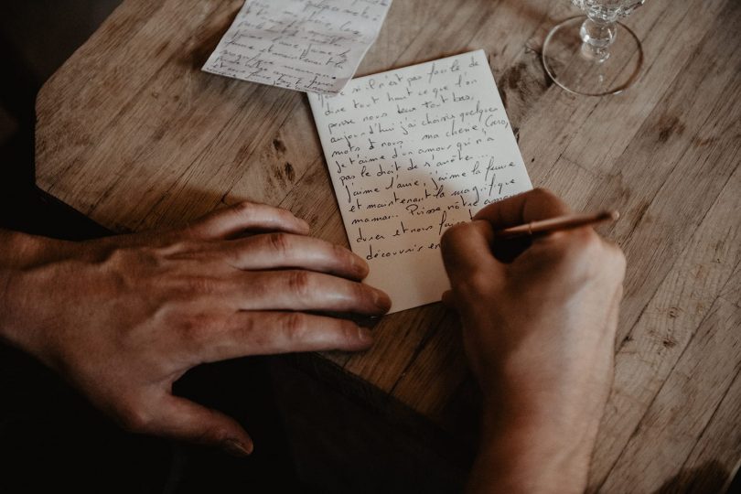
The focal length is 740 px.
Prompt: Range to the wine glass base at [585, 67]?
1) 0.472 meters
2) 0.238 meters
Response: 1) 0.472 meters

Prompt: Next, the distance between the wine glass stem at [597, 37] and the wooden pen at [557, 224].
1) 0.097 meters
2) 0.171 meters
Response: 2) 0.171 meters

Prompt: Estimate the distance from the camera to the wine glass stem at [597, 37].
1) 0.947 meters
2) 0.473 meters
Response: 2) 0.473 meters

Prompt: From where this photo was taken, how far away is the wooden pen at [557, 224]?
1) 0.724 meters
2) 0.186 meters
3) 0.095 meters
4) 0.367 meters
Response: 4) 0.367 meters

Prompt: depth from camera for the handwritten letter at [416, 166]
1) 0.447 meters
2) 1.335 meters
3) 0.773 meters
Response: 1) 0.447 meters

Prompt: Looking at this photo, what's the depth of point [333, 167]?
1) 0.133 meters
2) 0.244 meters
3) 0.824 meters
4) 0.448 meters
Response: 4) 0.448 meters

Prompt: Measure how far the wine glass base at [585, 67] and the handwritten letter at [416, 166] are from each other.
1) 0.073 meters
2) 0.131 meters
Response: 2) 0.131 meters

